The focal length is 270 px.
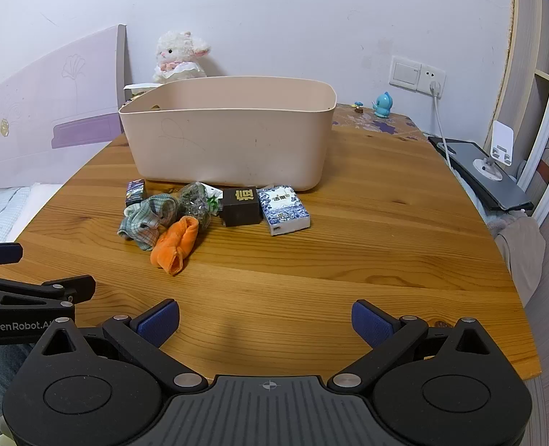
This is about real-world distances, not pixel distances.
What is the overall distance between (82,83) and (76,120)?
5.20 inches

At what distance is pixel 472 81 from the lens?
57.8 centimetres

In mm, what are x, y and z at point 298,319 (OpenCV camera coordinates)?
(21, 84, 225)

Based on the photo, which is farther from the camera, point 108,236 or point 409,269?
point 108,236

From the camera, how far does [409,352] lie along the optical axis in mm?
69

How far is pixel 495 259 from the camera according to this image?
27.7 centimetres

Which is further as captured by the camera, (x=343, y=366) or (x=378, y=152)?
(x=378, y=152)

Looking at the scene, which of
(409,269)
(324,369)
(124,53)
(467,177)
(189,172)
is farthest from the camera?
(124,53)

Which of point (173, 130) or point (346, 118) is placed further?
point (346, 118)

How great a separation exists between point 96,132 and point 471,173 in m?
1.11

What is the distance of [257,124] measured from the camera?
287mm

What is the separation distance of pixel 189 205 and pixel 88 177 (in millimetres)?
283

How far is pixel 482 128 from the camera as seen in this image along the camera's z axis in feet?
2.19

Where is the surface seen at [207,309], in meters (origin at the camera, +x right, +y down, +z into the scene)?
(-0.060, 0.077, 0.229)

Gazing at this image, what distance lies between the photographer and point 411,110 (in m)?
0.70

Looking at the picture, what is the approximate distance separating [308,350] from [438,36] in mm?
840

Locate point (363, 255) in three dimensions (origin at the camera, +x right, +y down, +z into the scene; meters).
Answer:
(0.098, 0.034, 0.283)

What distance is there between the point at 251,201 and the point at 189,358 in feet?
0.58

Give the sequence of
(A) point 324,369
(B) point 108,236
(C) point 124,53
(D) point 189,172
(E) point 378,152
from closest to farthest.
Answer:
(A) point 324,369, (B) point 108,236, (D) point 189,172, (E) point 378,152, (C) point 124,53

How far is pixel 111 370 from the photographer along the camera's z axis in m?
0.05

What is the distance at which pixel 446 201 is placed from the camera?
372mm

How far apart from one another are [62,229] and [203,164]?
0.23 m

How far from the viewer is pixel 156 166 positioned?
351 millimetres
